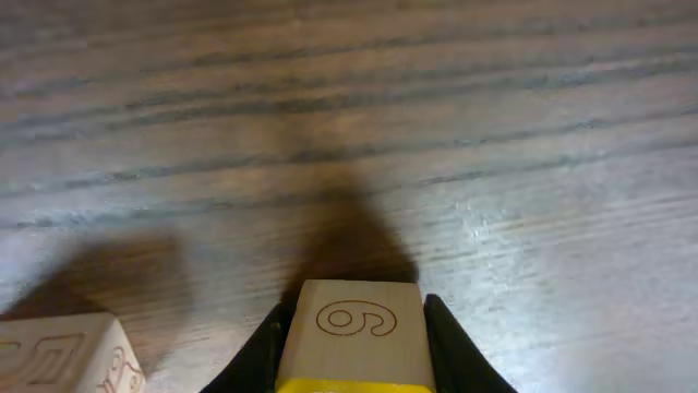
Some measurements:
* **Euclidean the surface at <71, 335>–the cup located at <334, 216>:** Not in this picture.
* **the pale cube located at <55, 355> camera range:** 80 millimetres.
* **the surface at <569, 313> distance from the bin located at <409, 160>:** No bin in view.
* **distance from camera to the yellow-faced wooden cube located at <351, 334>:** 76 millimetres.
